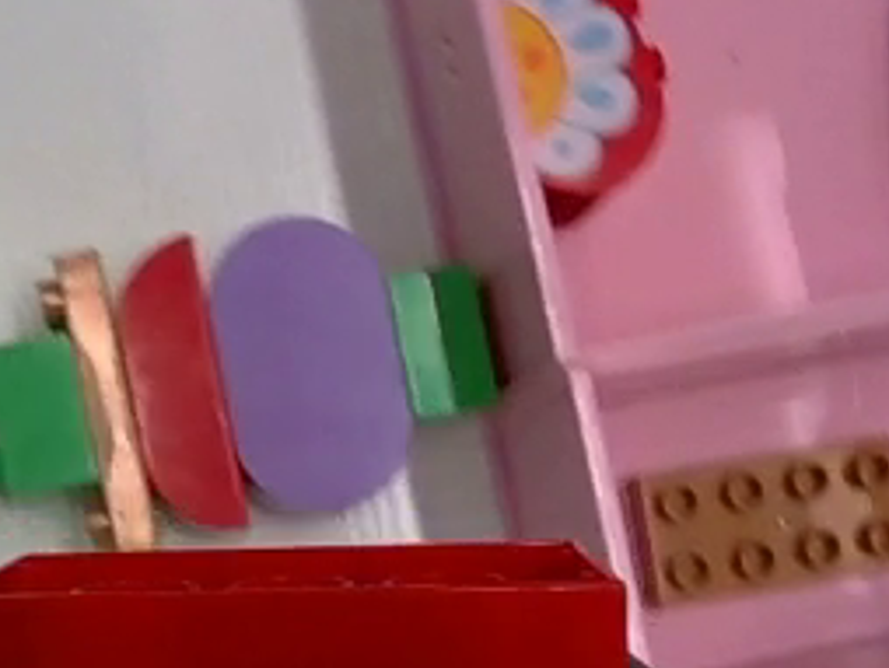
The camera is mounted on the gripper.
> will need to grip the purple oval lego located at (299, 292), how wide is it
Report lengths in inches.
I'd put it at 1.4 inches.
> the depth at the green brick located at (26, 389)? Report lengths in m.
About 0.282 meters.
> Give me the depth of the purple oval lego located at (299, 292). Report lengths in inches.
Approximately 11.4 inches.
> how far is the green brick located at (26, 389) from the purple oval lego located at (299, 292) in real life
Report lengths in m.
Around 0.060 meters.
